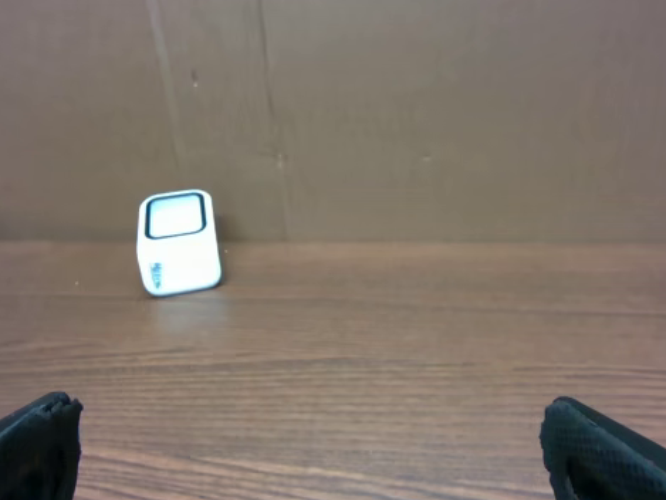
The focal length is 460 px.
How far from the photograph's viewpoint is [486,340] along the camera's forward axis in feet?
1.382

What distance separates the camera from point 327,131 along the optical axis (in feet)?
1.933

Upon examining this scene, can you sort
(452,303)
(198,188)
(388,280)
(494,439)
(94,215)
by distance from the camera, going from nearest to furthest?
(494,439) < (452,303) < (388,280) < (198,188) < (94,215)

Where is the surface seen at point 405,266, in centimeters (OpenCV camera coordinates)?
(8.8, 2.0, 56.4)

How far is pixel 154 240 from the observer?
52.4cm

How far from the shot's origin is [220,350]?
0.433m

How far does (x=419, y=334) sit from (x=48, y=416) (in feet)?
1.261

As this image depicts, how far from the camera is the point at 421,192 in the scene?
602 millimetres

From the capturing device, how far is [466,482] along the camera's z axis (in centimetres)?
29.1

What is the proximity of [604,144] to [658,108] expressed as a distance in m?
0.062

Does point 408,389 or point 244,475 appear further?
point 408,389

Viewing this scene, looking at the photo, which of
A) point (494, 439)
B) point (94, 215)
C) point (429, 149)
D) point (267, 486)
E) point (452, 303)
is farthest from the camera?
point (94, 215)

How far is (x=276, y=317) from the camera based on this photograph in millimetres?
479

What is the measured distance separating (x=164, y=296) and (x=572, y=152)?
51.2 cm

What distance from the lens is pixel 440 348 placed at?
1.360 feet

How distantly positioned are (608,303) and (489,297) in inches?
4.49

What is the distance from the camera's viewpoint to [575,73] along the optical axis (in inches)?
20.21

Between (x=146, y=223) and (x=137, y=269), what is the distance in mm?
95

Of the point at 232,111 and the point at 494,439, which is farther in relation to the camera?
the point at 232,111

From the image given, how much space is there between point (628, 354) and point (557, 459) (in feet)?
1.199

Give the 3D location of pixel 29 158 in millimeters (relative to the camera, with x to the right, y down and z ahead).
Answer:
(-462, -139, 684)

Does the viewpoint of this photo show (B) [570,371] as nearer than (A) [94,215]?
Yes

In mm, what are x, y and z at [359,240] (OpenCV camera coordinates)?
(38, -13, 646)
